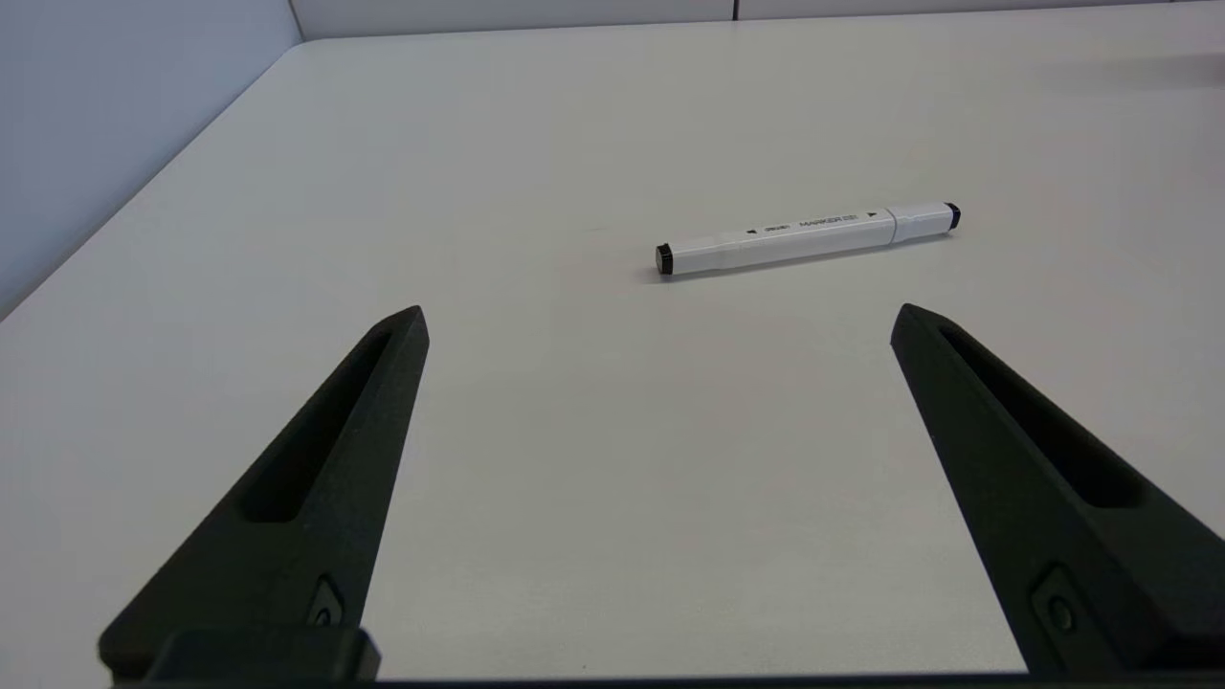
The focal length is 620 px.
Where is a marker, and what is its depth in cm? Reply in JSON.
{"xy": [807, 236], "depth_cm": 29.1}
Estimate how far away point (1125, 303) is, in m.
0.267
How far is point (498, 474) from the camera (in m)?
0.216
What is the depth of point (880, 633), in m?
0.170
